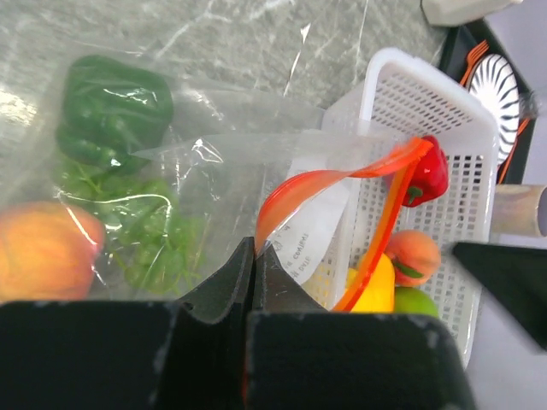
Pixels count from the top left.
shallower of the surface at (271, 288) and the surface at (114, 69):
The surface at (271, 288).
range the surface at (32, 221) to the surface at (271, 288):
0.205 m.
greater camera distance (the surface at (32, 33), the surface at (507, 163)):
The surface at (507, 163).
